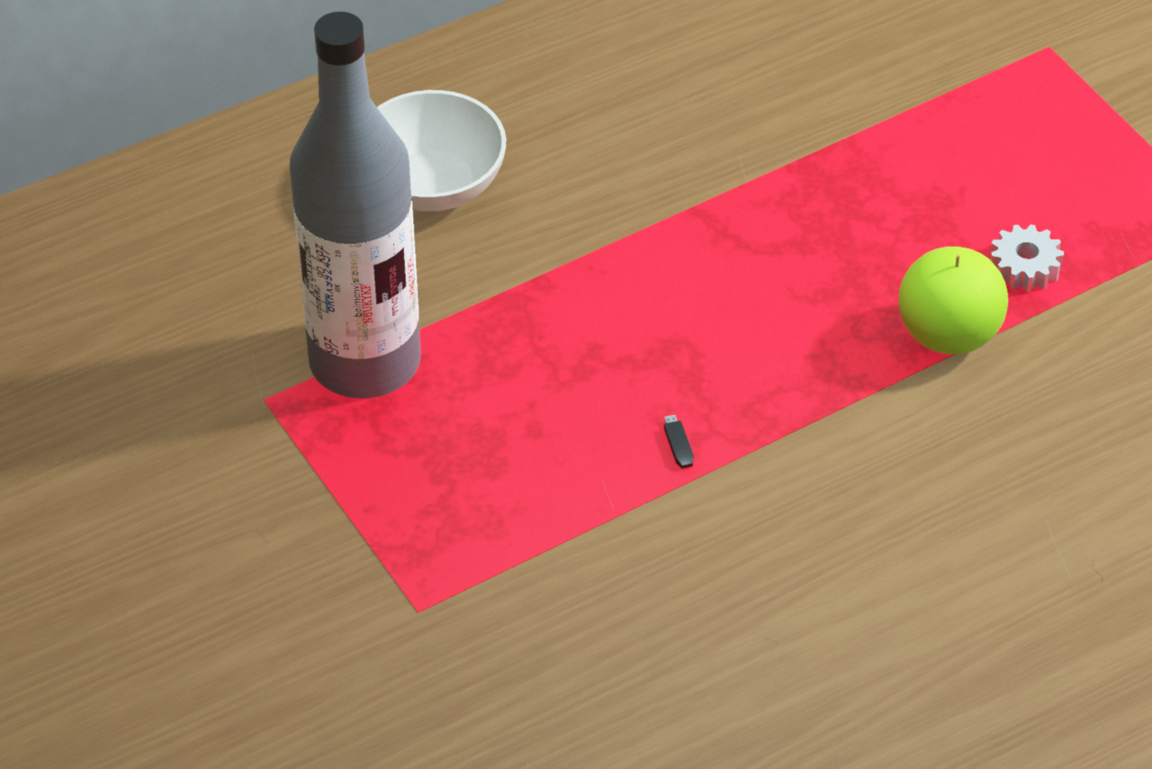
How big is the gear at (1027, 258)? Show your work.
True size ~ 4.9 cm
Edge pixels: (991, 258), (1062, 258)
Apparent size = 1062 - 991 = 71 px
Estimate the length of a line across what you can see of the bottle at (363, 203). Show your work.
True size ~ 7.5 cm
Edge pixels: (293, 208), (412, 201)
Apparent size = sqrt((412 - 293)**2 + (208 - 201)**2) = 119 px
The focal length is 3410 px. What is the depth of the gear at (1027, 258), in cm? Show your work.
Distance = focal length * true size / apparent size = 3410 * 4.9 / 71 = 235.3 cm
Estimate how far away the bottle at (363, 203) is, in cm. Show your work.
Distance = focal length * true size / apparent size = 3410 * 7.5 / 119 = 214.9 cm
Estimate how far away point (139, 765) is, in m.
2.086
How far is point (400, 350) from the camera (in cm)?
226.0
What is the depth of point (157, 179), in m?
2.416
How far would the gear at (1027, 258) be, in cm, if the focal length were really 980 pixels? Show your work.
Distance = focal length * true size / apparent size = 980 * 4.9 / 71 = 67.6 cm
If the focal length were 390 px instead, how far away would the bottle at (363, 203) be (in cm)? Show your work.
Distance = focal length * true size / apparent size = 390 * 7.5 / 119 = 24.6 cm
